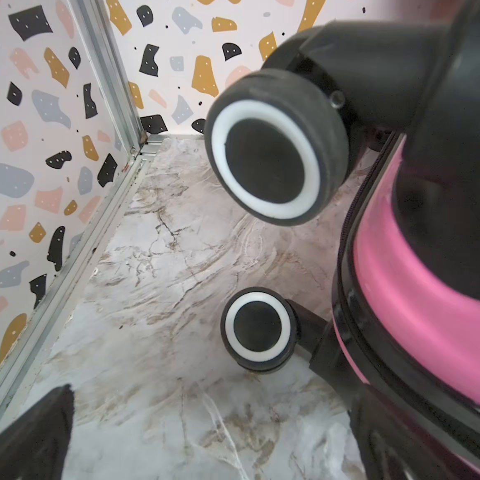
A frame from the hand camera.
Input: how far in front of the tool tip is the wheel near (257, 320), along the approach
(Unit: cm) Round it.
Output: 9 centimeters
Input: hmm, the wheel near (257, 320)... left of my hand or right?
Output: Right
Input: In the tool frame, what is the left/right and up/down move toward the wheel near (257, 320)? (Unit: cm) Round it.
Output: 3 centimeters to the right, 5 centimeters down
